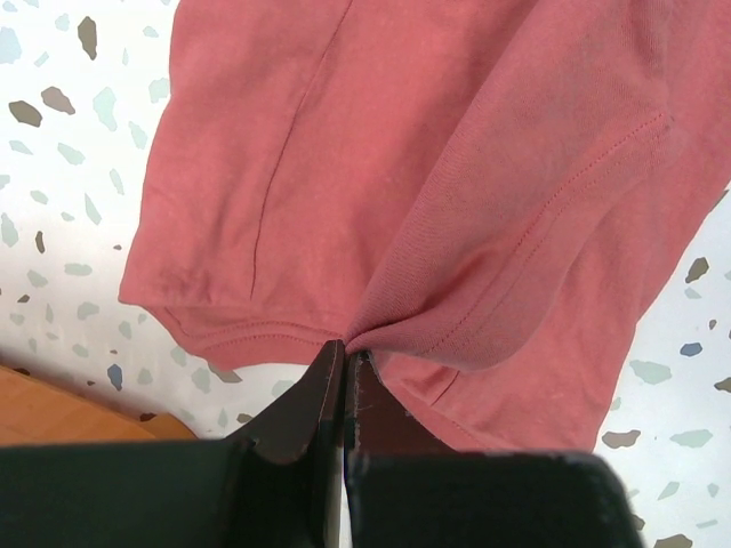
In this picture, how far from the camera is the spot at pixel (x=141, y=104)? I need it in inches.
Around 9.2 inches.
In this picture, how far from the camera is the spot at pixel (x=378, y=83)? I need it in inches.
Around 7.9 inches.
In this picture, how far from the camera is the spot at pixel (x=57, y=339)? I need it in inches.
Around 11.5 inches.
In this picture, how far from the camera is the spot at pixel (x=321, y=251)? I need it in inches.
Around 8.8 inches.
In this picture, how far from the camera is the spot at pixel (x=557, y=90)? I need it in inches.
Around 6.6 inches.
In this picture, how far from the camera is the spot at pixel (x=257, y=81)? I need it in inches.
Around 7.9 inches.
